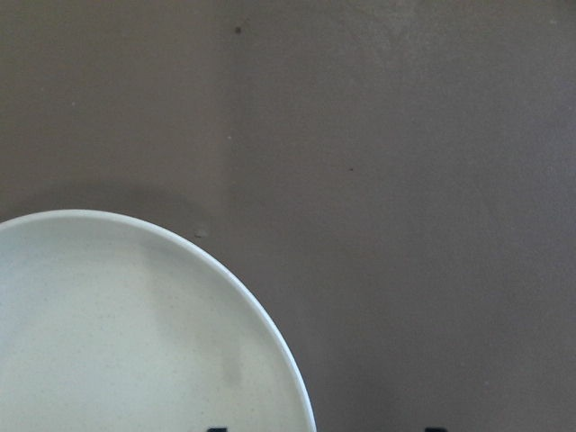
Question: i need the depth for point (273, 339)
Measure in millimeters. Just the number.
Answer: 175

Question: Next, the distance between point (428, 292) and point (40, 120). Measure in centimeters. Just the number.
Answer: 19.9

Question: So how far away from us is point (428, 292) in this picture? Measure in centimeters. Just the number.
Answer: 17.8

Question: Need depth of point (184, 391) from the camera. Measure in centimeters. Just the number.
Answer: 19.0

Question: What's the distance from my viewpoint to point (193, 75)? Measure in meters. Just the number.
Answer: 0.192

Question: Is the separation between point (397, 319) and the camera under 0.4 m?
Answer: Yes

